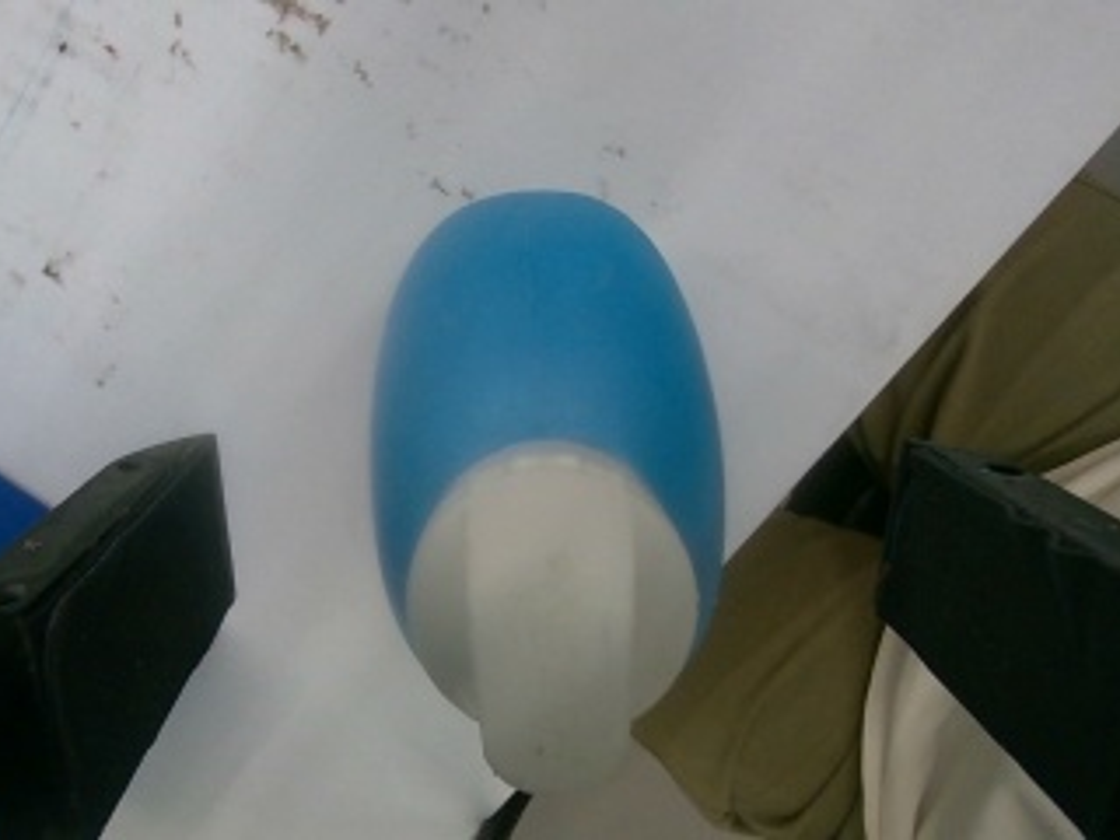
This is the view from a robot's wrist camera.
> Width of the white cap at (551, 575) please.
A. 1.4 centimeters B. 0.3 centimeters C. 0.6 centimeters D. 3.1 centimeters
D
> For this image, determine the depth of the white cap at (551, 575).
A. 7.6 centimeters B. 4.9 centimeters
A
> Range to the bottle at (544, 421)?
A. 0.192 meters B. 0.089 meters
B
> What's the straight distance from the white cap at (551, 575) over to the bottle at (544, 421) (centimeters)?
2.0 centimeters
